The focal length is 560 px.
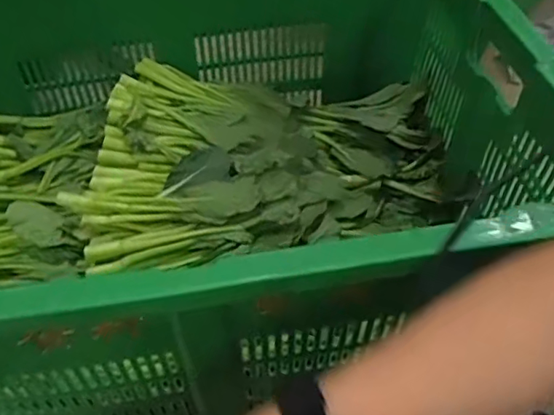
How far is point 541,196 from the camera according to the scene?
0.535 metres

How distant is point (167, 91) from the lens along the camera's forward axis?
72.1 centimetres

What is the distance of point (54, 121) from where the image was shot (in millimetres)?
747

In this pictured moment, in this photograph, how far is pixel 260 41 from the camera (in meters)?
0.760

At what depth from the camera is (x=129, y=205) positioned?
593 millimetres

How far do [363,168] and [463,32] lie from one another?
0.666 feet

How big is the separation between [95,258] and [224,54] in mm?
341

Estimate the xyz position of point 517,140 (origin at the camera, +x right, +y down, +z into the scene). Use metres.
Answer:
(0.239, -0.066, 0.568)

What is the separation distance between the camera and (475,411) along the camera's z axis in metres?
0.280

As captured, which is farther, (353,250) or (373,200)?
(373,200)

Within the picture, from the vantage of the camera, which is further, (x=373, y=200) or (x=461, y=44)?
(x=373, y=200)

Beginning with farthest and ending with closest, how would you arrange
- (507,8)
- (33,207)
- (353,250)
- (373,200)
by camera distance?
(373,200)
(33,207)
(507,8)
(353,250)

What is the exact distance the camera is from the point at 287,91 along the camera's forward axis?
817 millimetres

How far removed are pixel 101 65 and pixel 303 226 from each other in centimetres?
36.7

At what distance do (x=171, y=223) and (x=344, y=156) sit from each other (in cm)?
26.8

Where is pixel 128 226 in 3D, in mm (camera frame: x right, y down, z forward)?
(-158, 20, 595)

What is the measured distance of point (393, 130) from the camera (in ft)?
2.455

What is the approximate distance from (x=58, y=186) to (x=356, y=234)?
351 millimetres

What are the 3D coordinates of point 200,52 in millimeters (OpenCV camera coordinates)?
(-102, -206, 755)

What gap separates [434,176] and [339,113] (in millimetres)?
157

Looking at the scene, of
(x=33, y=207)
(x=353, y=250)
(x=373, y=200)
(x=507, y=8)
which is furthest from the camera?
(x=373, y=200)

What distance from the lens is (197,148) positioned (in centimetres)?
65.3
